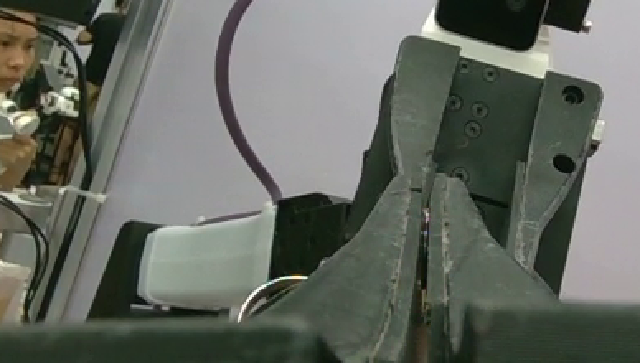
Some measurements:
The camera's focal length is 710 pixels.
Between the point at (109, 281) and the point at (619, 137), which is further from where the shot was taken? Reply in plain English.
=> That's the point at (619, 137).
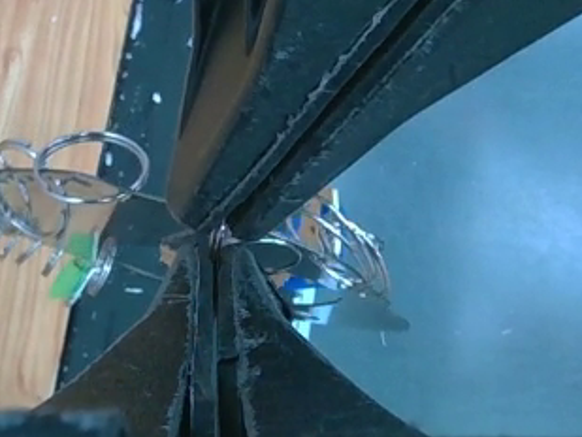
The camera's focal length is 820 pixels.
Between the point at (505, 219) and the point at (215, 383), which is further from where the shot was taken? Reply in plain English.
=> That's the point at (505, 219).
